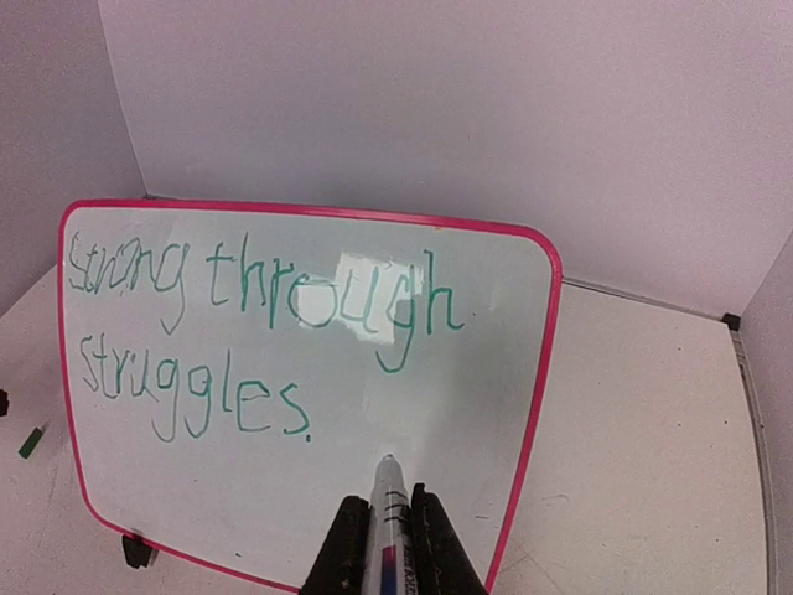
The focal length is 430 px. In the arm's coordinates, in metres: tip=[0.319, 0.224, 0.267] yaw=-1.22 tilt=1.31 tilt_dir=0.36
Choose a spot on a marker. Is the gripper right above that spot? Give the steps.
Marker: at (390, 527)
Where the gripper would land: (397, 512)
Error right in the picture ~ -0.001 m
Error up in the picture ~ -0.009 m
Picture right, in the arm's axes = (cos(yaw), sin(yaw)) = (cos(-1.22), sin(-1.22)) = (0.344, -0.939)
Picture up, in the arm's axes = (-sin(yaw), cos(yaw)) = (0.939, 0.344)
Move = error right * picture right + error up * picture up = -0.001 * (0.344, -0.939) + (-0.009) * (0.939, 0.344) = (-0.009, -0.002) m
Goal = tip + move = (0.319, 0.224) + (-0.009, -0.002) = (0.310, 0.222) m
Distance to move = sqrt((-0.009)**2 + (-0.002)**2) = 0.009 m
Lined up (within 0.02 m)? 0.009 < 0.02, so yes
